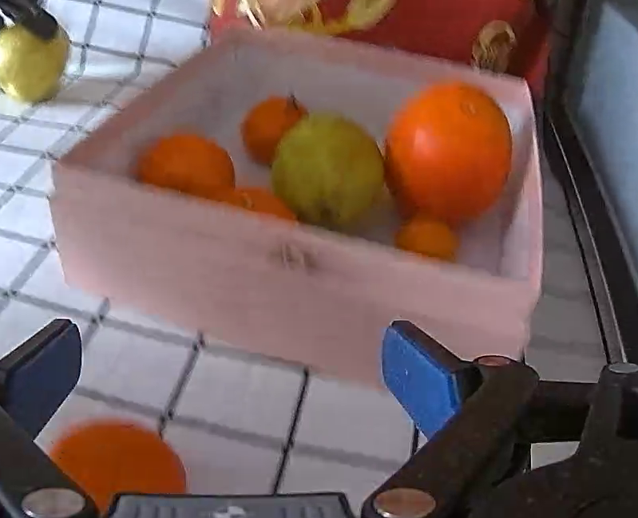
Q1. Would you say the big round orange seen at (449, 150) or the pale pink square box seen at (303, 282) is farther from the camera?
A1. the big round orange

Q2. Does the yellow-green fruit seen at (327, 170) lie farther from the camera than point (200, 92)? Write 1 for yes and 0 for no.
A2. 0

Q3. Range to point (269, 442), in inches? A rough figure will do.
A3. 9 in

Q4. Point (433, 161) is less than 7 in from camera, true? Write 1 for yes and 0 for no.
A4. 0

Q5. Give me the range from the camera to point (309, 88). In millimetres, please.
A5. 371 mm

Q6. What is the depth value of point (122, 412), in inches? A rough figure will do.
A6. 9 in

